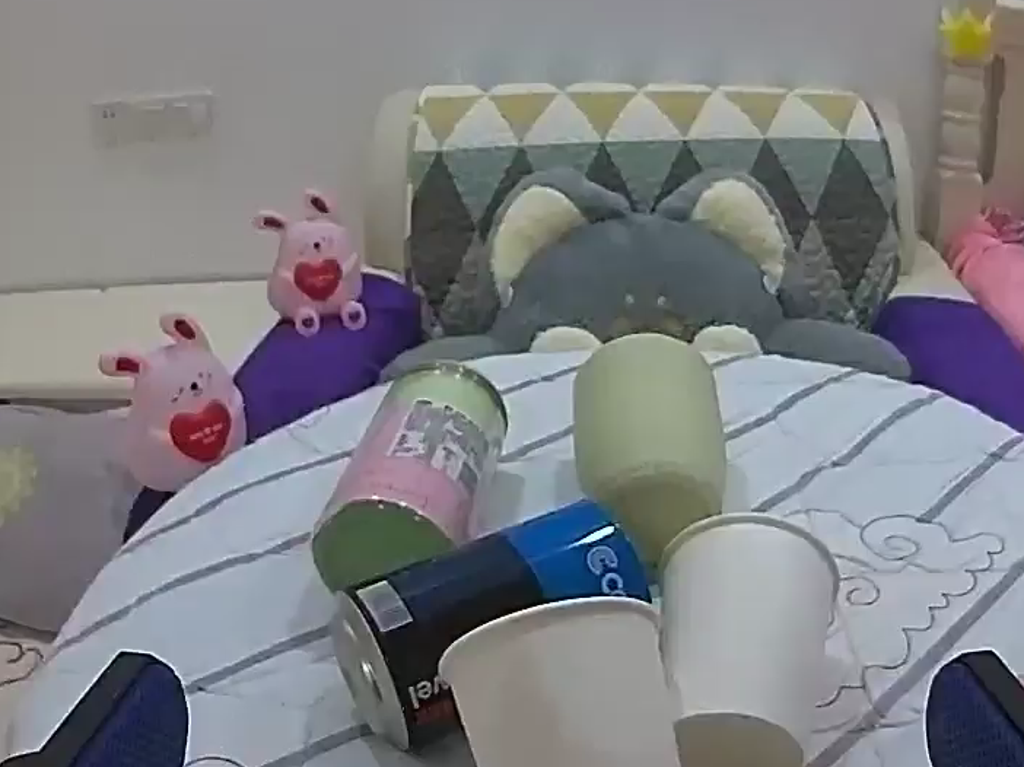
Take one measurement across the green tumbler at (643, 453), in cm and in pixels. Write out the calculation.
Physical size ≈ 7.1 cm
Endpoints: (577, 466), (726, 438)
Apparent size = √((726 − 577)² + (466 − 438)²) = 152 px
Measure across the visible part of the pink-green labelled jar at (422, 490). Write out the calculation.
Physical size ≈ 6.0 cm
Endpoints: (352, 456), (476, 517)
Apparent size = √((476 − 352)² + (517 − 456)²) = 138 px
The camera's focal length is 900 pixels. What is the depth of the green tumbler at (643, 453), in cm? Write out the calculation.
Distance = focal length × physical size ÷ apparent size = 900 × 7.1 ÷ 152 = 42.0 cm
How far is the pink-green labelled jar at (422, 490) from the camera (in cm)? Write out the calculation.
Distance = focal length × physical size ÷ apparent size = 900 × 6.0 ÷ 138 = 39.1 cm
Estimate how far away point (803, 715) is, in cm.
27.2
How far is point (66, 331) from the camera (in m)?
1.316
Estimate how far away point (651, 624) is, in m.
0.278
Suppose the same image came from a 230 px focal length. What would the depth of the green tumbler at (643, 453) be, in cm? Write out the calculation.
Distance = focal length × physical size ÷ apparent size = 230 × 7.1 ÷ 152 = 10.7 cm
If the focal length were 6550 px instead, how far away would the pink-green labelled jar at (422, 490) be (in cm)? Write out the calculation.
Distance = focal length × physical size ÷ apparent size = 6550 × 6.0 ÷ 138 = 284.8 cm
